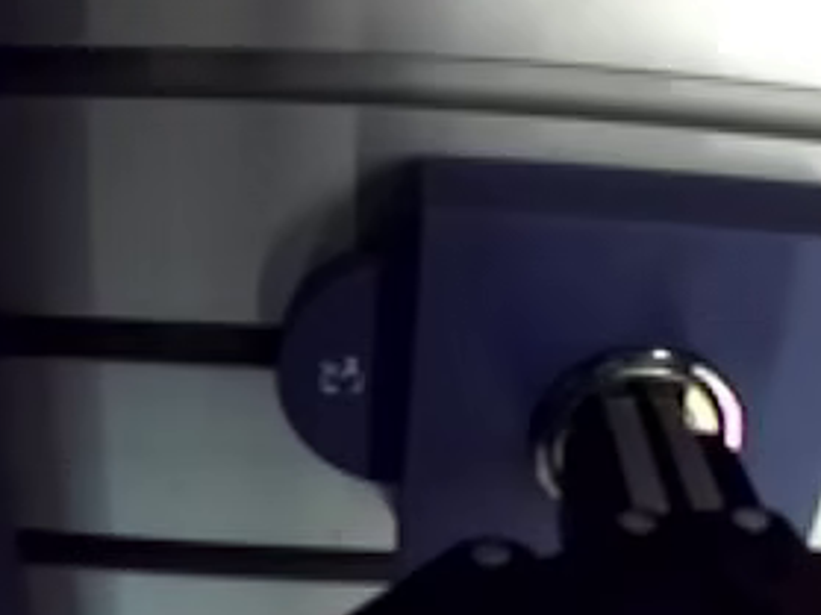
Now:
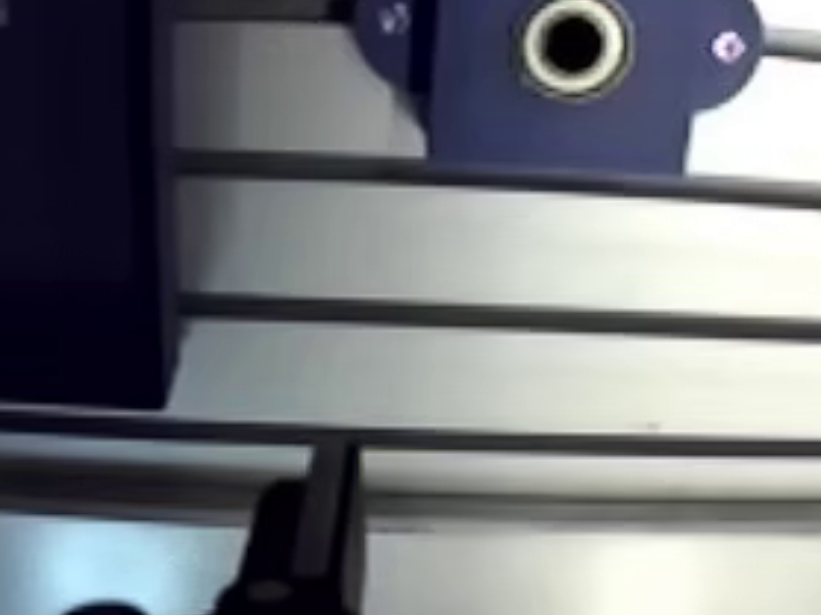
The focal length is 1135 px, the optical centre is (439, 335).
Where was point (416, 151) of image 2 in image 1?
[381, 544]
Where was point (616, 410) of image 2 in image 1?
out of view
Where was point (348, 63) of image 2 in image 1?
[274, 426]
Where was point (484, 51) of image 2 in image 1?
[486, 452]
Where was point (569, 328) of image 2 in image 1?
out of view
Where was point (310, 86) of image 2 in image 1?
[216, 454]
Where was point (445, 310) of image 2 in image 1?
out of view
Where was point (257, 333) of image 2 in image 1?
out of view
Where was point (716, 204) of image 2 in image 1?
out of view
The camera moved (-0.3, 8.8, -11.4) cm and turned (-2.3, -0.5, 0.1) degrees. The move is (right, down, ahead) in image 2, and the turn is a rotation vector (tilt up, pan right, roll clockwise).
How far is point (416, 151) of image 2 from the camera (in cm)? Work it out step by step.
In image 1: (381, 544)
Lens distortion: small
With the camera's turn undone = (381, 544) rotated by (2.3, 0.5, -0.1) degrees = (392, 497)
Shift in y = 497 - 151 = 346 px
Pixels from centre = 497 - 335 = 162 px
Depth = (focal length * move down - pixels from centre * move ahead) / shift = (1135 * 8.8 - 162 * (-11.4)) / 346 = (9988 - (-1846.8)) / 346 = 11834.8 / 346 = 34.2 cm
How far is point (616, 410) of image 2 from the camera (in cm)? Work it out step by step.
In image 1: out of view, so can't triangulate
Depth ≈ 38.9 cm
